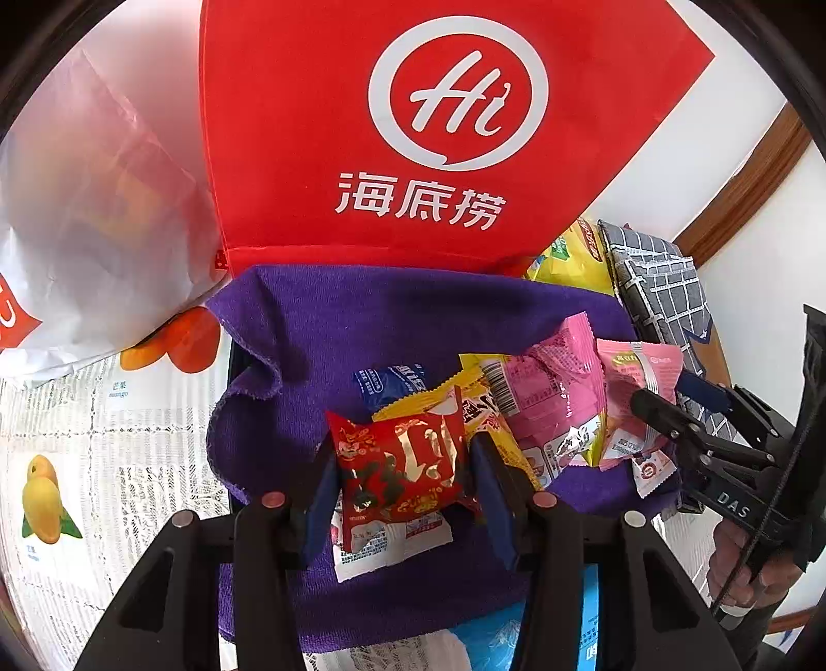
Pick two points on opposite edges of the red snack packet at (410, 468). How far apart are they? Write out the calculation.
True span ≈ 4.3 cm
Edges: (342, 477), (466, 462)
Span in pixels = √((466 - 342)² + (477 - 462)²) = 125 px
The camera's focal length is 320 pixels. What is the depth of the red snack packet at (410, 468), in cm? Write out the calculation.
Depth = focal length × true span / span in pixels = 320 × 4.3 / 125 = 11.0 cm
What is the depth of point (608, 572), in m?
0.055
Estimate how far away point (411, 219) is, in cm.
16.8
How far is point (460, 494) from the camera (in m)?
0.105
